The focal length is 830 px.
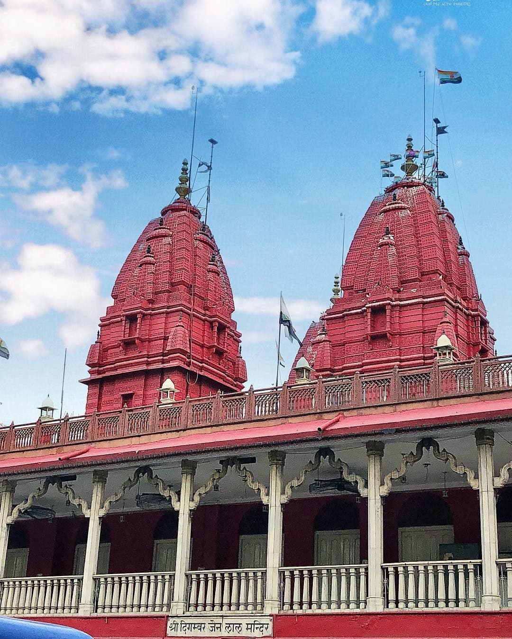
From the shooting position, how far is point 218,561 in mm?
23641

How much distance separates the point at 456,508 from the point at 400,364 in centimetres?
1008

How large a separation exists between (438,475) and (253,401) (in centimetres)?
484

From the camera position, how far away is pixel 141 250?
1529 inches

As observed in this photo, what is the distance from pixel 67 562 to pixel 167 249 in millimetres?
15946

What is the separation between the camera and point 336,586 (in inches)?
653

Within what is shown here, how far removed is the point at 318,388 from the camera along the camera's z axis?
64.3 feet

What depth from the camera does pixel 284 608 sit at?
17.0 meters

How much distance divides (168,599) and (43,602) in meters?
3.87

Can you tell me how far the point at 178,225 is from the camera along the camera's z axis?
39156 millimetres

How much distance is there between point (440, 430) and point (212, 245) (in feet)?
83.7

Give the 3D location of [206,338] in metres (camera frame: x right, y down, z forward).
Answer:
(-2.18, 0.84, 36.94)

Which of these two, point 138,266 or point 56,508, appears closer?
point 56,508

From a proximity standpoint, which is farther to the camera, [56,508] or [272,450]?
[56,508]

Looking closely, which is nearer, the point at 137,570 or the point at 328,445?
the point at 328,445

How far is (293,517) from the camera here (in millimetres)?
22594

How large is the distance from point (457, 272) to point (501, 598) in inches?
779

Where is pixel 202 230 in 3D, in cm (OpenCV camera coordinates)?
(-261, -430, 4031)

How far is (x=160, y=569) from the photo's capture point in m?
24.8

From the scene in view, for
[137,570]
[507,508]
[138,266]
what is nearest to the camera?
[507,508]

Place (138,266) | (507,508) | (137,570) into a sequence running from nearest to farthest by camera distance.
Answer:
(507,508)
(137,570)
(138,266)

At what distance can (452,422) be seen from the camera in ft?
52.1

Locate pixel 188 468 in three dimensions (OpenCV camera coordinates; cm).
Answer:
(-156, 346, 1931)
